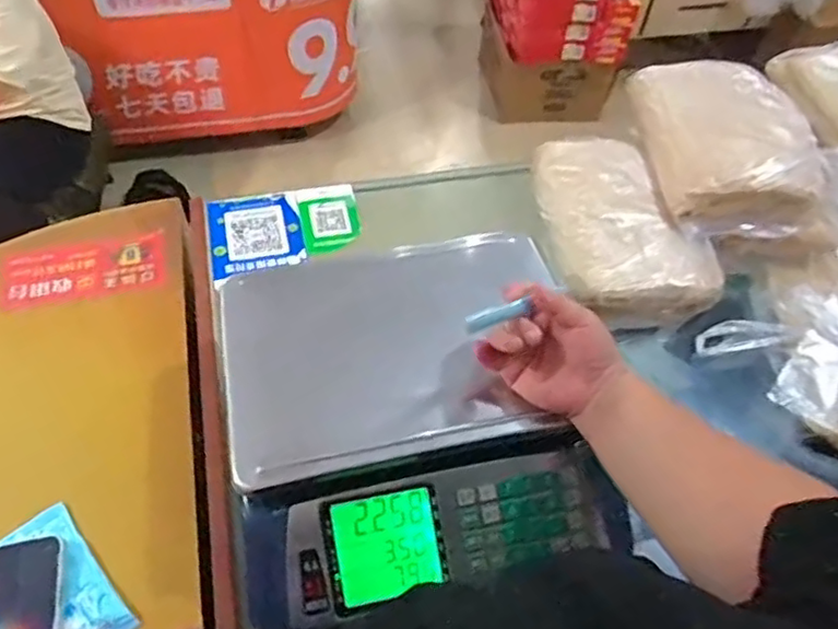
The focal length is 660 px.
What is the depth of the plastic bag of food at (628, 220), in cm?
85.5
